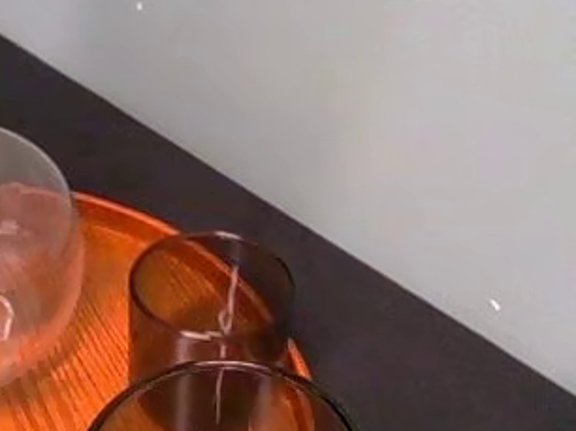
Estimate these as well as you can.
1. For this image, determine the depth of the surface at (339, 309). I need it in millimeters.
approximately 390 mm
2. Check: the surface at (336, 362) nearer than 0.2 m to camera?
no
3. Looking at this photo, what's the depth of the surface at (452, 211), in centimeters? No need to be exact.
approximately 39 cm
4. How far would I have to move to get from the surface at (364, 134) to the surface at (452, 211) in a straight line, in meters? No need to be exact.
approximately 0.06 m
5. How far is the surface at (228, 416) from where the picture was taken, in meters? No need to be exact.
approximately 0.20 m
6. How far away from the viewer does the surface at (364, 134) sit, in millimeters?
approximately 415 mm
